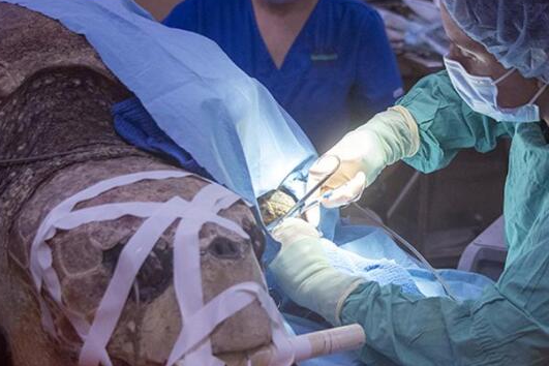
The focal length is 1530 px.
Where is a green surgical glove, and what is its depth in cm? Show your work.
Position in the image: (364, 156)
Edges: (311, 199), (413, 117)
Size in pixels = sqrt((413 - 311)^2 + (199 - 117)^2) = 131 px
Actual size: about 17.0 cm
Depth = focal length * actual size / size in pixels = 1530 * 17.0 / 131 = 198.5 cm
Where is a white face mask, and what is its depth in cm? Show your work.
Position in the image: (488, 94)
Edges: (446, 71), (540, 120)
Size in pixels = sqrt((540 - 446)^2 + (120 - 71)^2) = 106 px
Actual size: about 12.6 cm
Depth = focal length * actual size / size in pixels = 1530 * 12.6 / 106 = 181.9 cm
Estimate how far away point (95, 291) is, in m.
1.518
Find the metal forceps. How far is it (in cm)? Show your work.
Position in the image: (306, 196)
Edges: (271, 231), (340, 159)
Size in pixels = sqrt((340 - 271)^2 + (231 - 159)^2) = 100 px
Actual size: about 12.3 cm
Depth = focal length * actual size / size in pixels = 1530 * 12.3 / 100 = 188.2 cm
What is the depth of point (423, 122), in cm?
207.2
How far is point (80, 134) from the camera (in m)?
1.743
